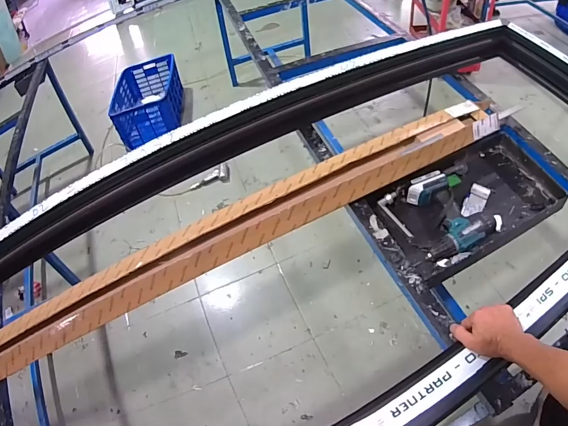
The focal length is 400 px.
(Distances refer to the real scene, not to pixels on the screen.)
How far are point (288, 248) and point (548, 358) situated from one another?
4.998 feet

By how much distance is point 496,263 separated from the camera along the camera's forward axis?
1.622m

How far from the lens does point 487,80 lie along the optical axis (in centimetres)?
271.2

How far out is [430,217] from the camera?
0.988 m

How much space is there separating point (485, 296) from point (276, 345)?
90.7cm

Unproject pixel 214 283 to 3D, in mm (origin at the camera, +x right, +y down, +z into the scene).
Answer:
(-340, 327, 1843)

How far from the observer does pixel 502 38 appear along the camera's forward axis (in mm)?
1235

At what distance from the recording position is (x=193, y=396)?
152.4 centimetres

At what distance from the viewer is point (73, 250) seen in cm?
210.3

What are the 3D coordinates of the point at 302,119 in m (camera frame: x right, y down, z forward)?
(0.047, -0.265, 1.118)

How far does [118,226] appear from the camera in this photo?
217.2cm

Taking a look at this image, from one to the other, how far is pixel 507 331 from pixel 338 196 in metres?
0.509

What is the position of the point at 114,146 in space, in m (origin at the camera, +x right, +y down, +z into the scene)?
(-1.235, -0.433, 2.610)

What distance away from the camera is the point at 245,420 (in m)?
1.437

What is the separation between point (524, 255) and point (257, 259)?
126.6 cm

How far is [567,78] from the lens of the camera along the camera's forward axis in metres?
1.072
